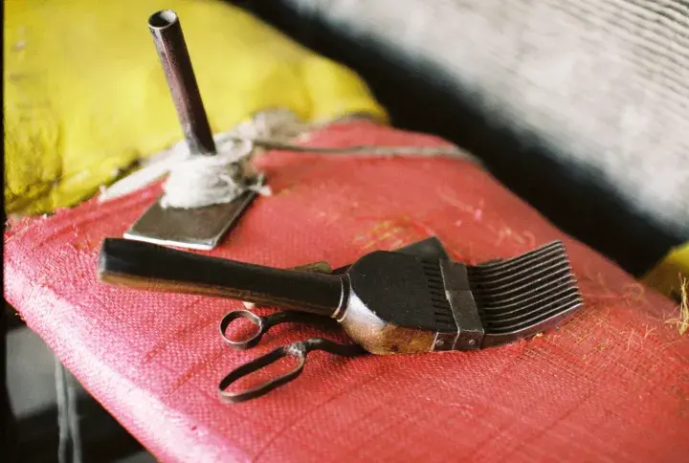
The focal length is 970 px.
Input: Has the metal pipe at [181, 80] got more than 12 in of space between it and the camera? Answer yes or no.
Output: Yes
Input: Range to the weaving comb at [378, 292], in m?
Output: 0.535 m
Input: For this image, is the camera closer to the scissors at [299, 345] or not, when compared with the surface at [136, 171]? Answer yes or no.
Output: Yes
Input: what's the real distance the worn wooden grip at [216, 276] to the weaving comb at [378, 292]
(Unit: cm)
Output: 9.2 cm
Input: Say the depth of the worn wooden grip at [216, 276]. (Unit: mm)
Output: 499 mm
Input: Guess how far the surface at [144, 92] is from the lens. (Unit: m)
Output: 0.719 m
